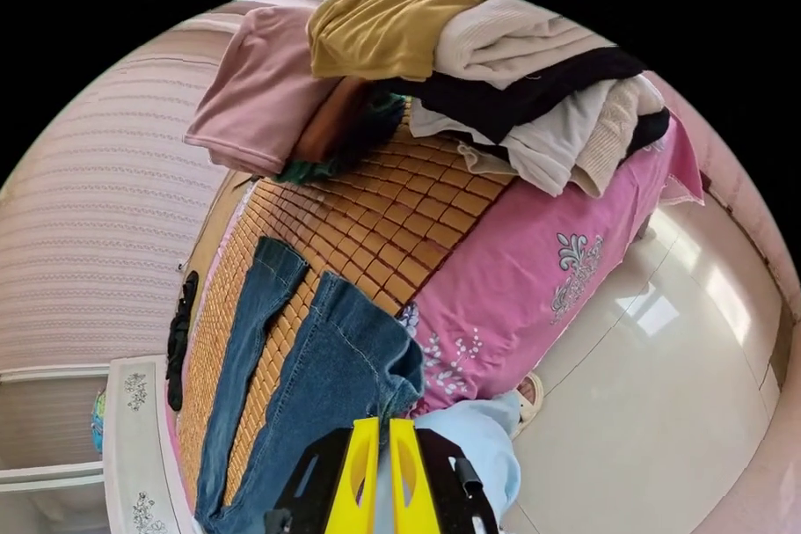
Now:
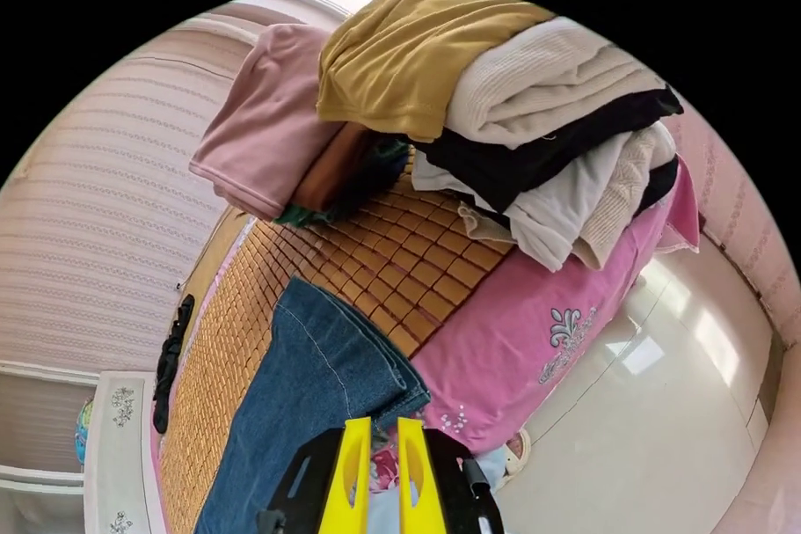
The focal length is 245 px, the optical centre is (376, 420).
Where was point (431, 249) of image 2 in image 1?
[434, 186]
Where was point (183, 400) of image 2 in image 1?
[196, 373]
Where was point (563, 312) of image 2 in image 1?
[569, 237]
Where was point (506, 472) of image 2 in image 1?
[521, 419]
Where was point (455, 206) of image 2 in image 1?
[454, 146]
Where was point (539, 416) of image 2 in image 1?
[551, 360]
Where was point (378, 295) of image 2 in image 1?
[385, 233]
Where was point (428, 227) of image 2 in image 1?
[430, 167]
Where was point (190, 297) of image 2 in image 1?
[194, 274]
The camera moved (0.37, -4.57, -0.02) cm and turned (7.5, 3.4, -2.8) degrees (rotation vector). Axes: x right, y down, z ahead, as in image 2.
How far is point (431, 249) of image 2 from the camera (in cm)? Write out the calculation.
Same point in image 1: (434, 186)
Lens distortion: too large to triangulate
Depth ≈ 27.1 cm
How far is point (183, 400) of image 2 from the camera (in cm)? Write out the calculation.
Same point in image 1: (196, 373)
Lens distortion: too large to triangulate
Depth ≈ 92.5 cm
